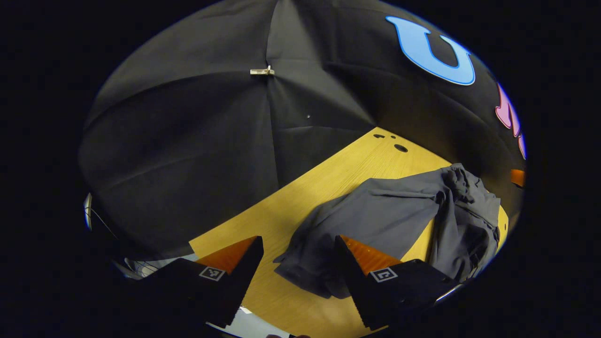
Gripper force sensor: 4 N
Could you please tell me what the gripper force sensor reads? 4 N
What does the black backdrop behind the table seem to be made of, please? It seems to be made of fabric.
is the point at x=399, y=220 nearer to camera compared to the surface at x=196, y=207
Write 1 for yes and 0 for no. 1
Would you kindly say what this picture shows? It shows a wide-angle view of a gripper over a wood-coloured table with a dark garment lying on it, in front of a black backdrop.
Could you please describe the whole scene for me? A dark grey garment lies on a light wood-coloured table, with two black gripper fingers with orange parts reaching in from the bottom of the view. Black fabric hangs behind the table, with a small clip on it and colourful letter shapes at the upper right. The fisheye view is surrounded by black at the edges.
